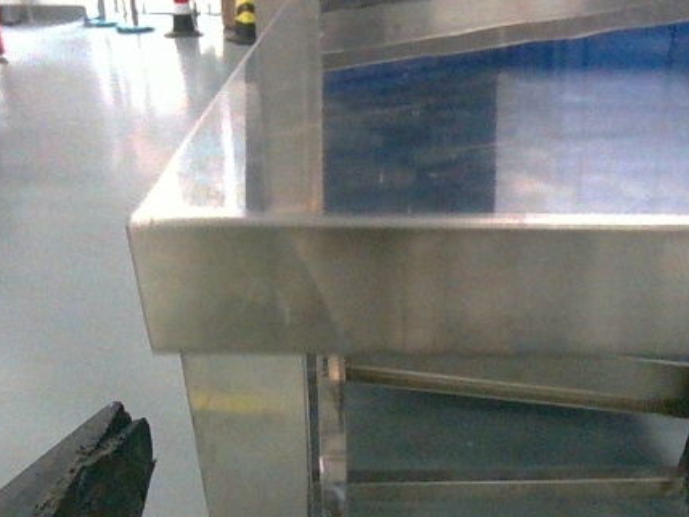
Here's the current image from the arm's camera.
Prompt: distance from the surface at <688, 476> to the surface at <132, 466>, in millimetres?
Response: 91 mm

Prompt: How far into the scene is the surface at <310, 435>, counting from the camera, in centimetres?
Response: 21.6 cm

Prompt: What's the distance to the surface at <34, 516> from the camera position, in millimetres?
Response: 72 mm

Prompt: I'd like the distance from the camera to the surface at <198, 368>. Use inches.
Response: 8.0 in

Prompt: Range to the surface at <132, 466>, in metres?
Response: 0.093 m

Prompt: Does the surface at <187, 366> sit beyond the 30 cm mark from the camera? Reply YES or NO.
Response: NO

